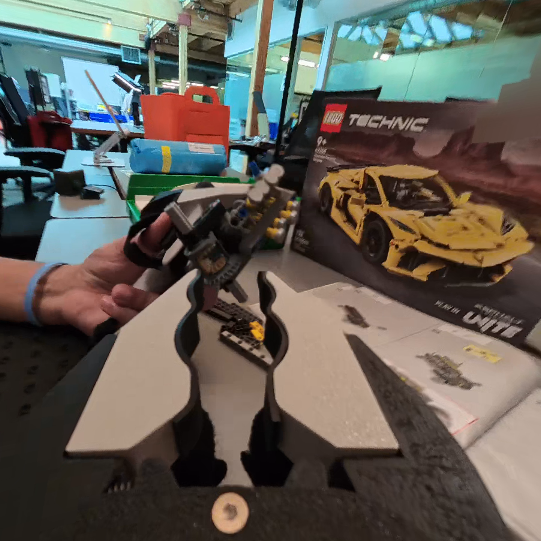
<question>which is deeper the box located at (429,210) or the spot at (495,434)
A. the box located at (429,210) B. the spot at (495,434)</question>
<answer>A.</answer>
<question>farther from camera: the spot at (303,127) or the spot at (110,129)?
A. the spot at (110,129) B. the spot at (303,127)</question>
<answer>A.</answer>
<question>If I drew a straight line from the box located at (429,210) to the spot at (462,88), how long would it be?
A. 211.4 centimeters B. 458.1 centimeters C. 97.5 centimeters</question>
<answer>B.</answer>
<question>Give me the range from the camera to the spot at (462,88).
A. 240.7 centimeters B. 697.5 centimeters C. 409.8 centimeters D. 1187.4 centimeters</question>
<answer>C.</answer>
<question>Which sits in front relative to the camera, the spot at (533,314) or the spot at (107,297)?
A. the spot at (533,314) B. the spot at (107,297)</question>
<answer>B.</answer>
